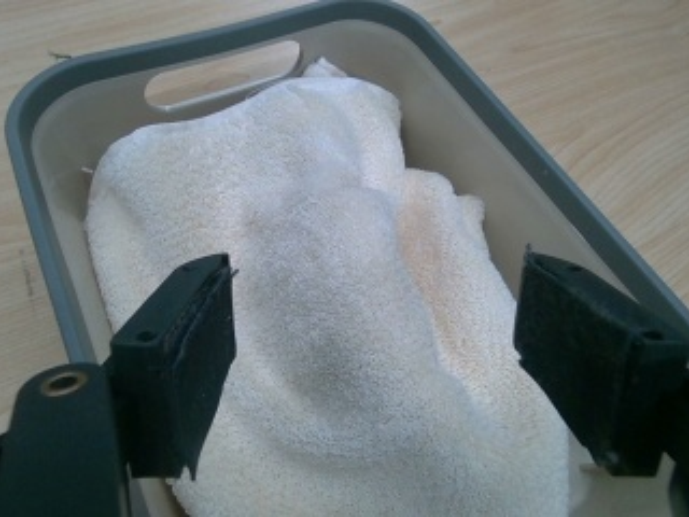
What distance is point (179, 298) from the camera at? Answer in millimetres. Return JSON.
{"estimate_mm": 79}
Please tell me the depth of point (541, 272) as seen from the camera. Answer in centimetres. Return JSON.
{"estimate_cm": 9.4}
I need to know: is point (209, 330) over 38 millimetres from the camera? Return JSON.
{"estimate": true}
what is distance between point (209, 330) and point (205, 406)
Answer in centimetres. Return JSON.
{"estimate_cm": 1.3}
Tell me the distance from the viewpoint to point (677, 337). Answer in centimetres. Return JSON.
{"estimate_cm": 6.9}
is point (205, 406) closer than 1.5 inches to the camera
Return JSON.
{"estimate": false}
